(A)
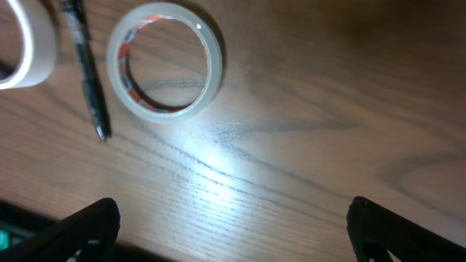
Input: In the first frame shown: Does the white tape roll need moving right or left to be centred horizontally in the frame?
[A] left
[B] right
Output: [B]
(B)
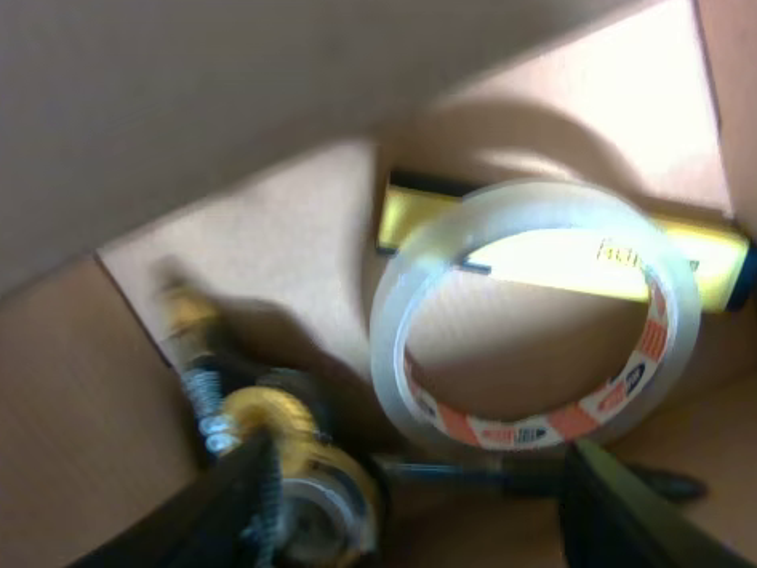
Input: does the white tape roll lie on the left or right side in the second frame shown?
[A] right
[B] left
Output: [A]
